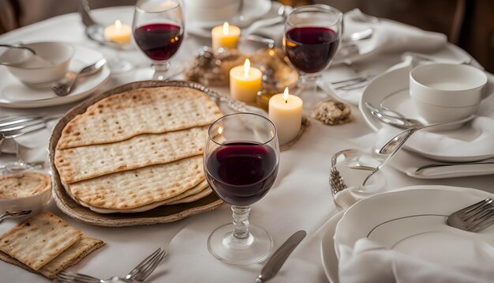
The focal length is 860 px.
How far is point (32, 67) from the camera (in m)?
1.258
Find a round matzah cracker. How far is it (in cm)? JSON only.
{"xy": [139, 115], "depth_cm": 117.3}
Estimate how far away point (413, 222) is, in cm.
97.4
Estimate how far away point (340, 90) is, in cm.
128.0
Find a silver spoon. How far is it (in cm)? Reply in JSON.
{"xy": [402, 141], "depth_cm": 106.7}
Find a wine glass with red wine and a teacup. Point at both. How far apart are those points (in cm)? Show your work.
Wine glass with red wine: pixel (241, 183), depth ≈ 92.8 cm
Teacup: pixel (446, 91), depth ≈ 109.9 cm
Gap in the image plane ≈ 28.1 cm
Depth gap = 109.9 − 92.8 = 17.1 cm
Distance = √(gap in the image plane² + depth gap²) = √(28.1² + 17.1²) = 32.9 cm
